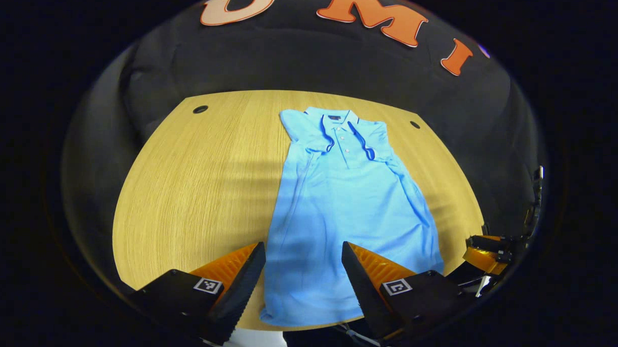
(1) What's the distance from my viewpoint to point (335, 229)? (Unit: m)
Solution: About 0.248 m
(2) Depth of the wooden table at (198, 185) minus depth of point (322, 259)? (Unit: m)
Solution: About 0.040 m
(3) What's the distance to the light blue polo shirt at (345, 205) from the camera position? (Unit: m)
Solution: About 0.279 m
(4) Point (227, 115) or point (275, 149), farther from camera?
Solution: Point (227, 115)
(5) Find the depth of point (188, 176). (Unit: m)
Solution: About 0.260 m
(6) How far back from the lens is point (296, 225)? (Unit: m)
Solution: About 0.242 m
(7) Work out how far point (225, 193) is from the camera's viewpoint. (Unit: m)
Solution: About 0.257 m
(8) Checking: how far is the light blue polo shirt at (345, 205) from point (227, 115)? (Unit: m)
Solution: About 0.418 m
